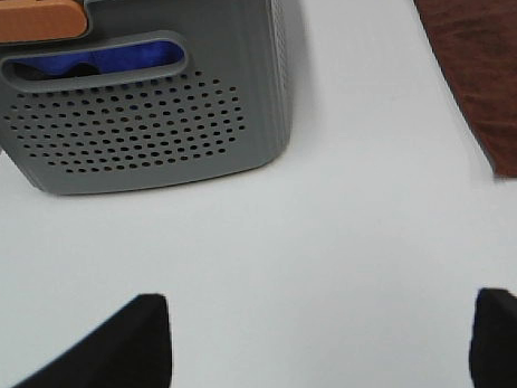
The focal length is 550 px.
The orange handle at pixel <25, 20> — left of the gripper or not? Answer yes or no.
Yes
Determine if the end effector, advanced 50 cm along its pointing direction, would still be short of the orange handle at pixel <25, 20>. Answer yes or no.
No
